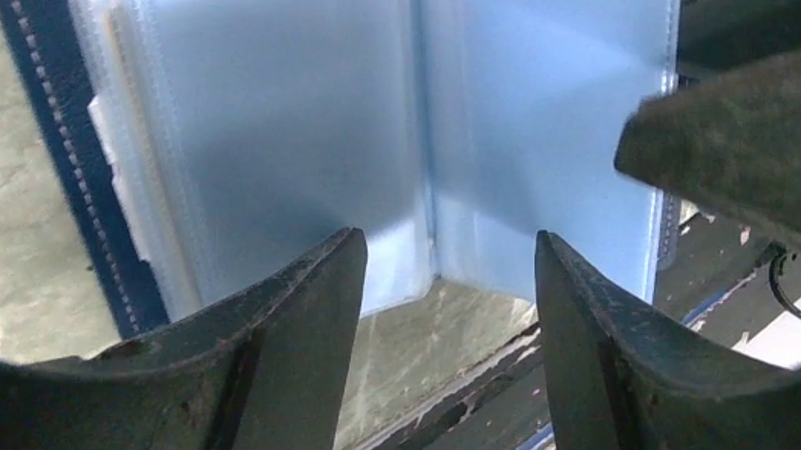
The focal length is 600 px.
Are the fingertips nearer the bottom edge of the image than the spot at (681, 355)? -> No.
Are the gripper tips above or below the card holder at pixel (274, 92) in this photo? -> The gripper tips appear below the card holder at pixel (274, 92) in the photo.
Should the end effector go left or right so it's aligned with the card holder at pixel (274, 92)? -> Confirmed: left.
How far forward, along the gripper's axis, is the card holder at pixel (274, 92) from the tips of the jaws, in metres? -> 0.011 metres forward.
